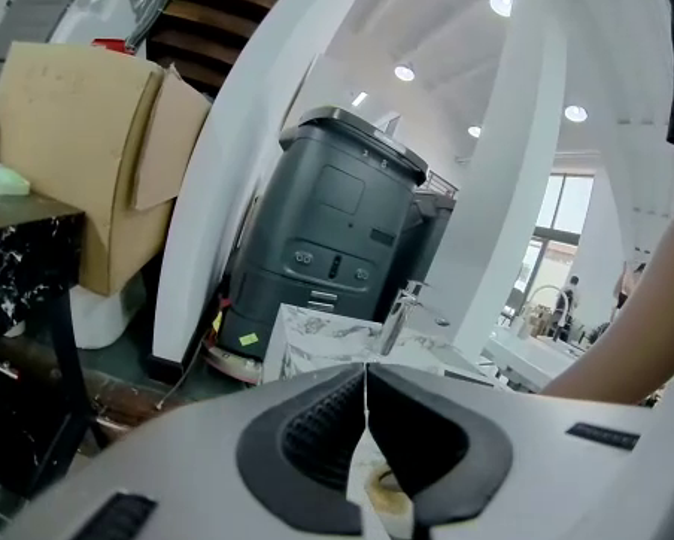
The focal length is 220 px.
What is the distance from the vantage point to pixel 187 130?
417 mm

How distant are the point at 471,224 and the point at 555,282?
587.5 cm

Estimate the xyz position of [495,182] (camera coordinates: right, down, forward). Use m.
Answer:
(0.527, -0.289, 0.610)

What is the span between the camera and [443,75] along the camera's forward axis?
366.4cm

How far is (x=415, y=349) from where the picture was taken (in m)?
0.546

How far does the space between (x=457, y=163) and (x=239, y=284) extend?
6055mm

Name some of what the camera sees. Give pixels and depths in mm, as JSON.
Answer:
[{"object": "dark grey machine", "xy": [336, 234], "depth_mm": 749}]

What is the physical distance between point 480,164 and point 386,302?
0.794m

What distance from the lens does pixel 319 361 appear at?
373mm

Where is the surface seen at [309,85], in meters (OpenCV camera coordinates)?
(-0.248, -1.411, 1.429)

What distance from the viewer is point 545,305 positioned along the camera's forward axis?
401.2 centimetres

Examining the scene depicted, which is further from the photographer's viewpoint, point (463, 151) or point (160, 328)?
point (463, 151)

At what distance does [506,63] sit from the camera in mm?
587

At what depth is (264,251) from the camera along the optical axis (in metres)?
0.726

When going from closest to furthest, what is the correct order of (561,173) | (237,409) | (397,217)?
1. (237,409)
2. (397,217)
3. (561,173)

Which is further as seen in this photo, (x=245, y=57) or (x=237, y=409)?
(x=245, y=57)

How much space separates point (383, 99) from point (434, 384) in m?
5.662

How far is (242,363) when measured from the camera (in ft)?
2.542
